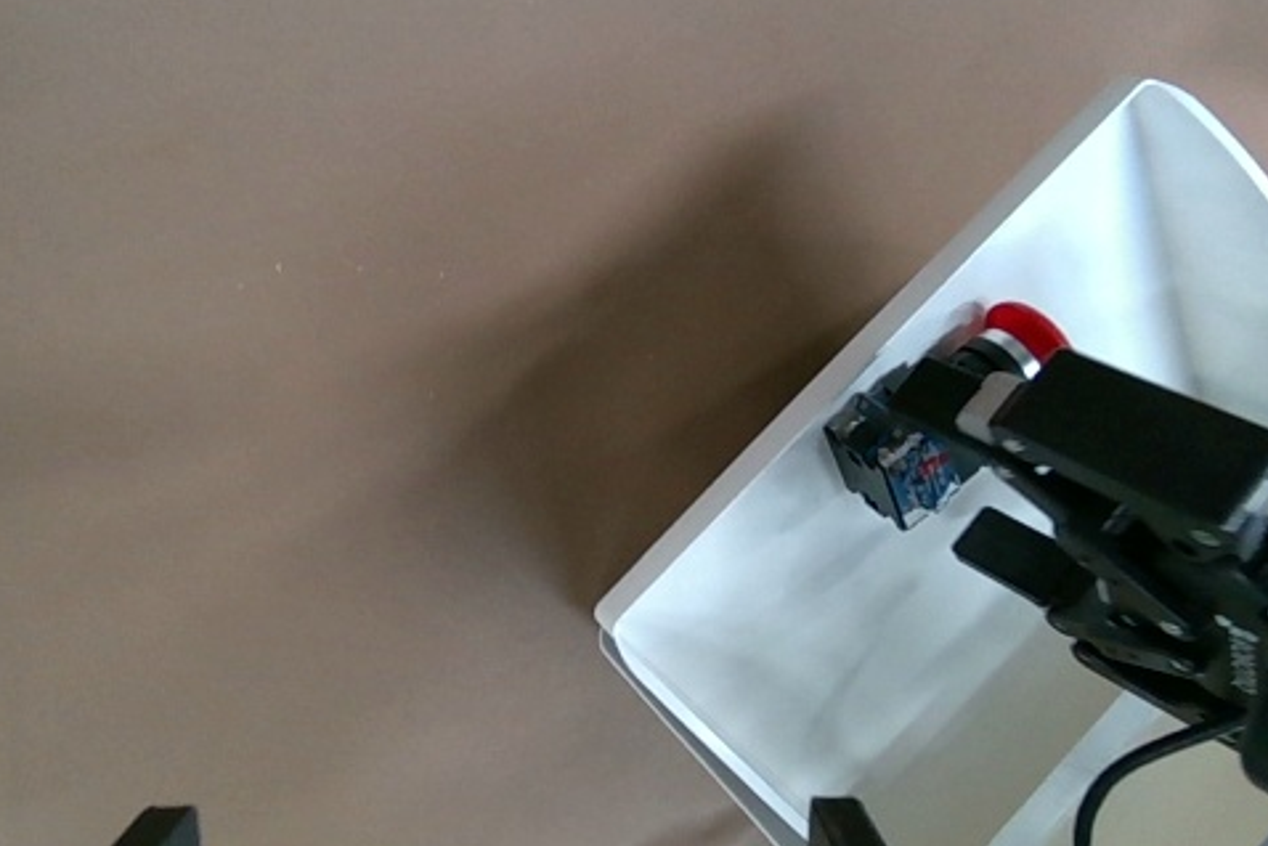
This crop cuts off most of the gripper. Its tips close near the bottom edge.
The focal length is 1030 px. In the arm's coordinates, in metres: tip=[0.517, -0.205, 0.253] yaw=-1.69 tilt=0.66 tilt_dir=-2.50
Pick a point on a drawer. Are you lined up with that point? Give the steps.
Drawer: at (781, 637)
Going straight down, the gripper lands at: (191, 280)
Gap right in the picture ≈ 0.160 m
Gap up in the picture ≈ -0.125 m
Picture right, in the arm's axes = (cos(yaw), sin(yaw)) = (cos(-1.69), sin(-1.69)) = (-0.119, -0.993)
Picture up, in the arm's axes = (-sin(yaw), cos(yaw)) = (0.993, -0.119)
Move = gap right × picture right + gap up × picture up = 0.160 × (-0.119, -0.993) + (-0.125) × (0.993, -0.119) = (-0.143, -0.144) m
Goal = tip + move = (0.517, -0.205) + (-0.143, -0.144) = (0.374, -0.349) m
Distance to move = √((-0.143)² + (-0.144)²) = 0.203 m
Lined up (within 0.02 m)? 0.203 ≥ 0.02, so no
